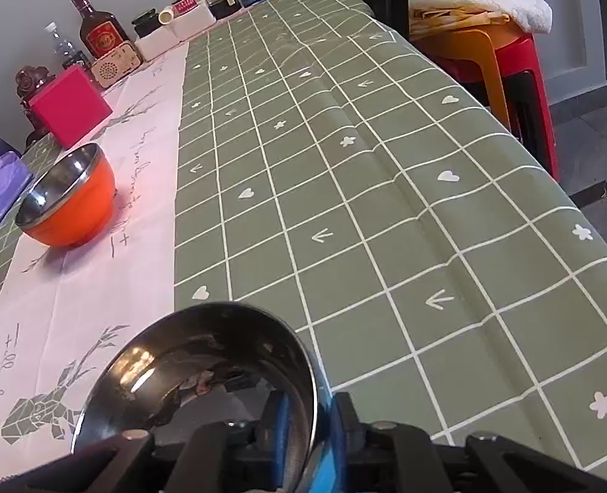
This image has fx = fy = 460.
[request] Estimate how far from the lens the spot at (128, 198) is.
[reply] 504 mm
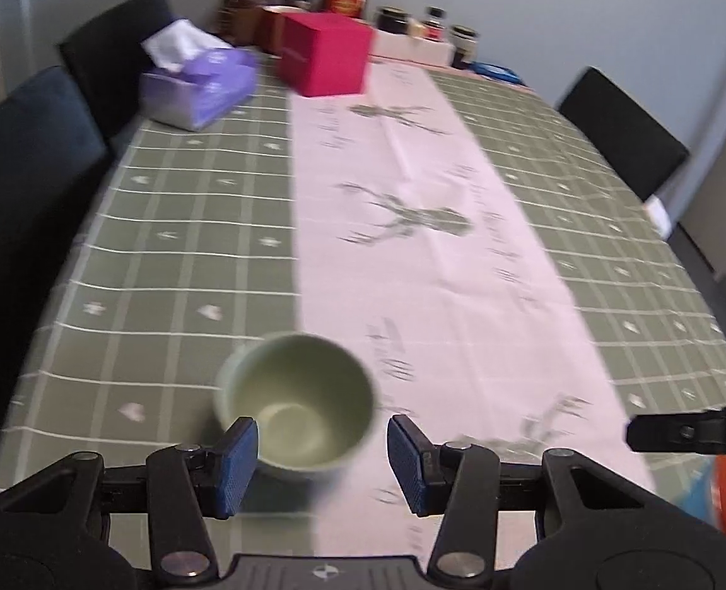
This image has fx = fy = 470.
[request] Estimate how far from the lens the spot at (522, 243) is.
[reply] 535 mm
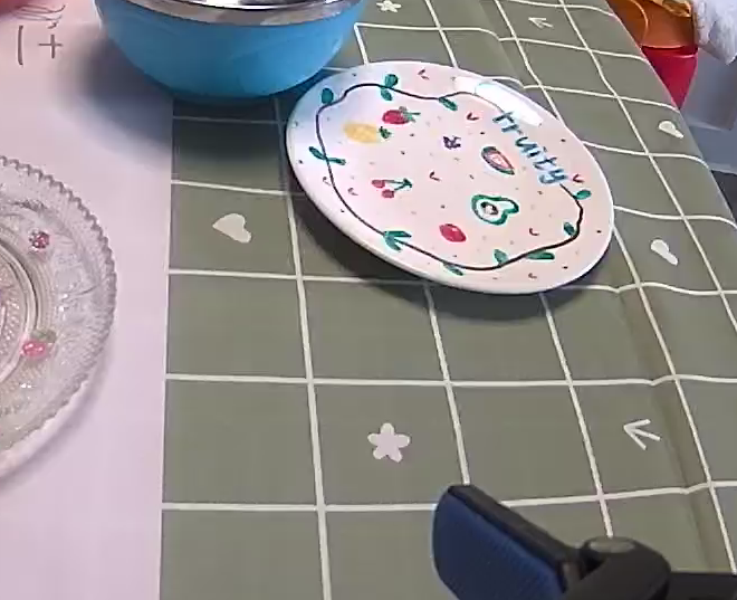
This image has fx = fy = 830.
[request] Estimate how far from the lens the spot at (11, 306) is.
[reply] 276 mm
